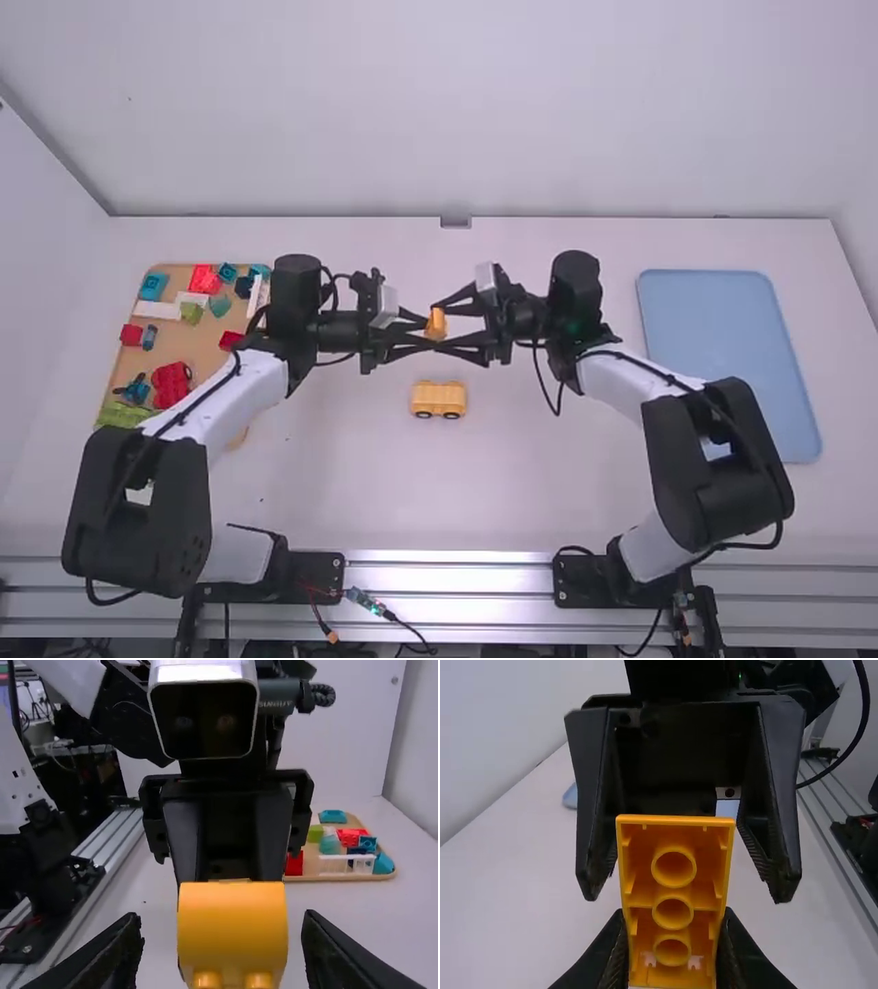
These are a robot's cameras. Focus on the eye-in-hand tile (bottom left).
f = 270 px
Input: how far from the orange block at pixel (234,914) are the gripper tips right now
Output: Approximately 2.1 centimetres.
